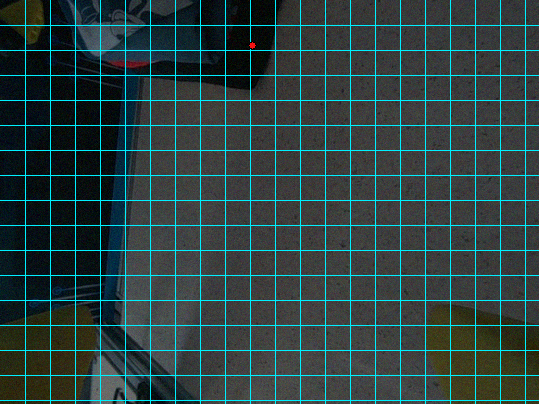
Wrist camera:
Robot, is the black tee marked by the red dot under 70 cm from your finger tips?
yes
